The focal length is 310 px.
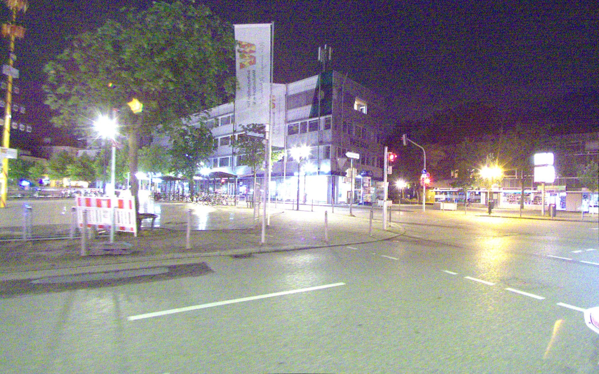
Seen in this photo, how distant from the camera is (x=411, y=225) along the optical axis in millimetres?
14236

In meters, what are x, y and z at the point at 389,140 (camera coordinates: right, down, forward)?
(20.75, -11.20, 72.67)

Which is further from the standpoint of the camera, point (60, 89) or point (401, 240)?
point (401, 240)

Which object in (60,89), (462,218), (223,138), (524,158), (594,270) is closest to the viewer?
(594,270)

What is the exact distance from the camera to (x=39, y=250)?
21.2 feet

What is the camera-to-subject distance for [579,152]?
41.4 meters

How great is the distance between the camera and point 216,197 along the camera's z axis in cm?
2515

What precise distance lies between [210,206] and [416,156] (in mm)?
36642

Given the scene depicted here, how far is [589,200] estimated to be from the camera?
4181cm

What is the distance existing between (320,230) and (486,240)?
18.2ft

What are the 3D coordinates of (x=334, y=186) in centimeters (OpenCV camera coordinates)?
(426, -30, 3997)

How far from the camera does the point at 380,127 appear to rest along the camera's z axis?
47.4 m

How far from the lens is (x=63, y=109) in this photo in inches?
325

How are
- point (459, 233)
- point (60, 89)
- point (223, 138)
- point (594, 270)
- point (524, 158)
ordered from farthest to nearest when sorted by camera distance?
point (223, 138) → point (524, 158) → point (459, 233) → point (60, 89) → point (594, 270)

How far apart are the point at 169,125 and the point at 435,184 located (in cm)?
5305

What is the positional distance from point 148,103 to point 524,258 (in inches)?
403

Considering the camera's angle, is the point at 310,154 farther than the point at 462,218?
Yes

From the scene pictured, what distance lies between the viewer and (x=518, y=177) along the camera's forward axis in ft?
134

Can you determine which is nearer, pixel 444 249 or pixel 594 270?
pixel 594 270

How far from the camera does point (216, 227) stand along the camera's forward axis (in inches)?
428

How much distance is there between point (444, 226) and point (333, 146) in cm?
2599

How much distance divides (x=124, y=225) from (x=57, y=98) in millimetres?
3530

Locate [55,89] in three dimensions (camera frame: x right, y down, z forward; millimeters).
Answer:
(-5826, -2270, 7257)
